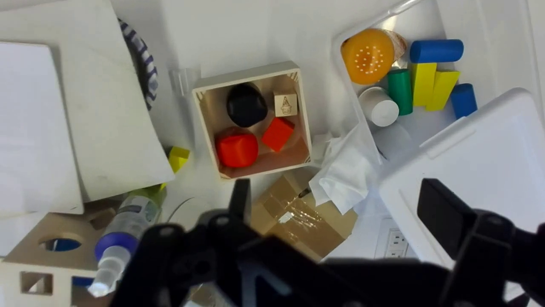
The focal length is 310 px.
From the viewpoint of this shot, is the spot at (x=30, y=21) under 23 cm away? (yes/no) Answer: No.
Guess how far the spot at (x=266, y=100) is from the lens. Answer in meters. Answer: 0.424 m.
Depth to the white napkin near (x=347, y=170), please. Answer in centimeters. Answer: 42.1 cm.
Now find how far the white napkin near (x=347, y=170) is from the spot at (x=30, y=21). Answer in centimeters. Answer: 39.9 cm.
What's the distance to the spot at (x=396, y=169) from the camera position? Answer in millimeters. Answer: 401 mm.
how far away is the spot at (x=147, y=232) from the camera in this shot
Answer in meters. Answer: 0.108 m.
